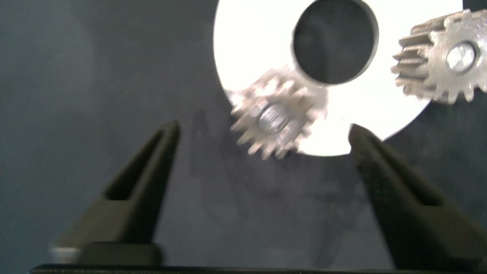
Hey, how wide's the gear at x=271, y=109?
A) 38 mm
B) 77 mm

A

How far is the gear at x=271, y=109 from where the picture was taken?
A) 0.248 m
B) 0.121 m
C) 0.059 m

B

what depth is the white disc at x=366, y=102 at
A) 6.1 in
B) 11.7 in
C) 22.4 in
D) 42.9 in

A

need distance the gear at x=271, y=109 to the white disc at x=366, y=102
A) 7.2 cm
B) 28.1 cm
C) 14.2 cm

A

